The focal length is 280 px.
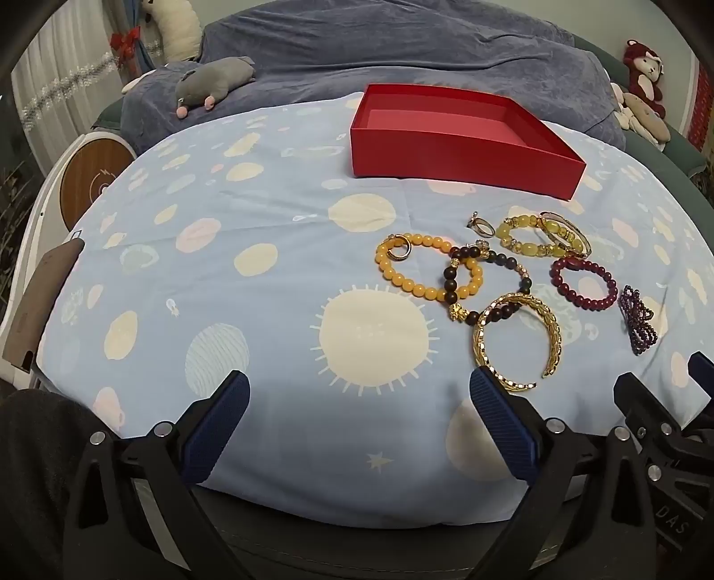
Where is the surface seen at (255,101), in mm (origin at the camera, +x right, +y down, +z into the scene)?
(-367, -672, 766)

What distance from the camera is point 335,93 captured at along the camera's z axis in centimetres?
74.5

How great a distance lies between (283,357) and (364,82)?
0.96 m

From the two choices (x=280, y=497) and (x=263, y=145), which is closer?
(x=280, y=497)

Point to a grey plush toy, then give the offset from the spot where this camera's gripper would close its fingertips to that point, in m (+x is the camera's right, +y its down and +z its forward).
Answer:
(210, 85), offset (-0.569, -0.825, 0.596)

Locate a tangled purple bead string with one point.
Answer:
[641,321]

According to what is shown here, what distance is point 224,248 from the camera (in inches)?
7.90

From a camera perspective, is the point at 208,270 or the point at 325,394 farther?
the point at 208,270

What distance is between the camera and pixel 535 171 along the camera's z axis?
20.7 cm

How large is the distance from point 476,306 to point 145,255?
287 mm

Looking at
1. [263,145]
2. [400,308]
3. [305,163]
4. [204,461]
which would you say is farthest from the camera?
[263,145]

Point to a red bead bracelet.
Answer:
(585, 283)

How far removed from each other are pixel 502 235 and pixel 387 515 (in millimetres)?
197

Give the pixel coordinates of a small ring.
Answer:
(480, 225)

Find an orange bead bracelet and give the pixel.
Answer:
[424, 268]

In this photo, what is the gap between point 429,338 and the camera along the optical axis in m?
0.15

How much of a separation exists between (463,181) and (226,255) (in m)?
0.22

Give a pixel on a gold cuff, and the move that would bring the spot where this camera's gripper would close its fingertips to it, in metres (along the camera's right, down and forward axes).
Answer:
[518, 344], offset (0.094, -0.003, 0.008)

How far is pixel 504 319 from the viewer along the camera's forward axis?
0.15 metres

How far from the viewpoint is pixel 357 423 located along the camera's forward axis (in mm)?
121

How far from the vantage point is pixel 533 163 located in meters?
0.20

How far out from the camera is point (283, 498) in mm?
98

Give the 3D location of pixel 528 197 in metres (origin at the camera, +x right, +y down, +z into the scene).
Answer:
(0.169, -0.091, 0.223)
